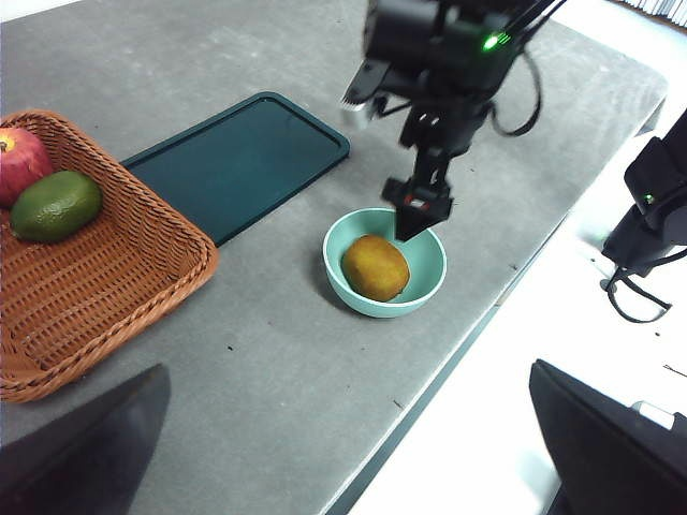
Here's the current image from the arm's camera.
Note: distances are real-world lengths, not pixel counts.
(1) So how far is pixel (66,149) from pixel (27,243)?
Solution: 0.106 m
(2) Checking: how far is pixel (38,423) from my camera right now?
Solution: 0.381 m
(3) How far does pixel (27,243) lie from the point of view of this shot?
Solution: 0.470 m
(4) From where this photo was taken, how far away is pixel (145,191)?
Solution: 0.462 m
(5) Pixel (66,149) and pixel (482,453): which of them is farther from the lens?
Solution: pixel (66,149)
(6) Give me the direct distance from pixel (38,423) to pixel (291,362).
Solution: 0.202 m
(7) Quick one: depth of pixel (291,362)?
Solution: 0.444 m
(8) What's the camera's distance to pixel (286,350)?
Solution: 0.451 m
